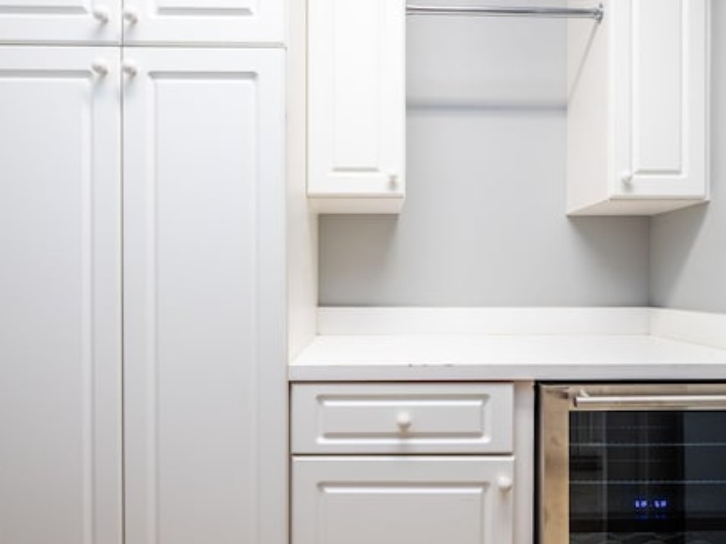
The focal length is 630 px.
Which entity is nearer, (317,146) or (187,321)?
(187,321)

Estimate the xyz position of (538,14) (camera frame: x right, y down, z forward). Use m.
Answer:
(0.52, -0.76, 1.87)

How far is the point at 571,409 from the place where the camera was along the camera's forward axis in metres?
1.43

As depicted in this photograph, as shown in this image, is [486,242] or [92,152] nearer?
[92,152]

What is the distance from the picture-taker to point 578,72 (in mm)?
2046

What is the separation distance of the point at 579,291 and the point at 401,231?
0.65 m

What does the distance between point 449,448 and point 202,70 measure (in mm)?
1030

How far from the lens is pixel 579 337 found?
207 centimetres

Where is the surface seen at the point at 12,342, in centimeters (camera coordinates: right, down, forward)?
(-79, 16, 145)

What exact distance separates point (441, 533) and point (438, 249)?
1003 mm

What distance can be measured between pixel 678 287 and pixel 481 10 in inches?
41.5

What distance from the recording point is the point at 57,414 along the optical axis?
1.45 metres

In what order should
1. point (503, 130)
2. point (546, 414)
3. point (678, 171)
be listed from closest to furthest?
1. point (546, 414)
2. point (678, 171)
3. point (503, 130)

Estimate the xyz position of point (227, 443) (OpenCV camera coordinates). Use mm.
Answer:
(-308, 392, 1443)

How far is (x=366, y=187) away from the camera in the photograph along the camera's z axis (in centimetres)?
181

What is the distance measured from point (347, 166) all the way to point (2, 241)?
88 centimetres

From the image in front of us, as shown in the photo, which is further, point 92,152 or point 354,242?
point 354,242

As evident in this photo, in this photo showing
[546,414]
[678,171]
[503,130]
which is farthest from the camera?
[503,130]

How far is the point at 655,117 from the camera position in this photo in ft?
5.86

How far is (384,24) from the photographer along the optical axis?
181 cm

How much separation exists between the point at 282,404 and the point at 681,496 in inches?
37.9

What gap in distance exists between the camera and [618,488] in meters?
1.45

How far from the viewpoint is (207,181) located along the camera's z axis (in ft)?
4.77
